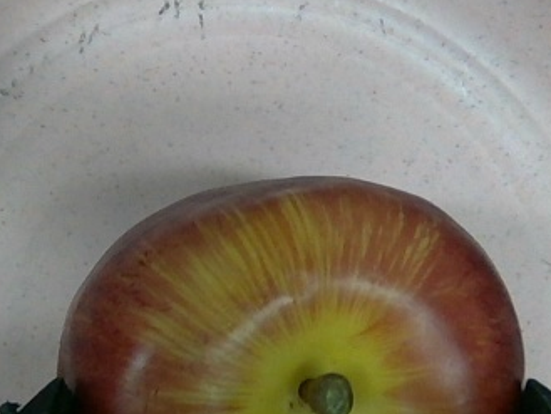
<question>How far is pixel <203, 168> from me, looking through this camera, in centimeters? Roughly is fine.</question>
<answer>17</answer>
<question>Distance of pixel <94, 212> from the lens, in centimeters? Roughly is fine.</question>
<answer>16</answer>
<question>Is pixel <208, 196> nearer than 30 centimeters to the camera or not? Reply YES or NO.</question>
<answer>YES.</answer>
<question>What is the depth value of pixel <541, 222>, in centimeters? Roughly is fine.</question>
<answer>19</answer>
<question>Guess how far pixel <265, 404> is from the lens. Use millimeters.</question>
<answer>89</answer>
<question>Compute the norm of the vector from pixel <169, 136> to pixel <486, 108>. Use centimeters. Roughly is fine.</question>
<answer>9</answer>
